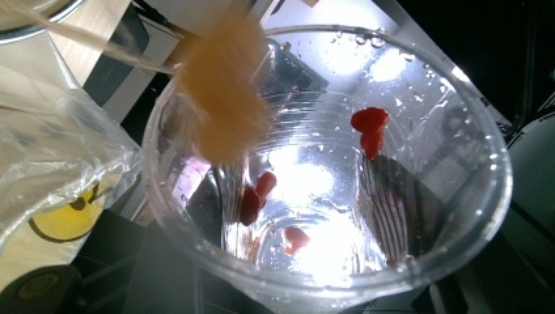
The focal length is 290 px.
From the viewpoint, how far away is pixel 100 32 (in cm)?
36.2

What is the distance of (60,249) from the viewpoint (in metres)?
0.273

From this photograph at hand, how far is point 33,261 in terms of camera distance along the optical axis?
0.268m

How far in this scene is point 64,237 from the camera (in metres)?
0.266

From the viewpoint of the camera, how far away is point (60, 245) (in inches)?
10.65

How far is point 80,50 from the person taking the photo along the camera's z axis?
0.349m

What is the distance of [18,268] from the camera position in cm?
26.5

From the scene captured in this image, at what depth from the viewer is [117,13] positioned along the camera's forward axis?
37.6cm
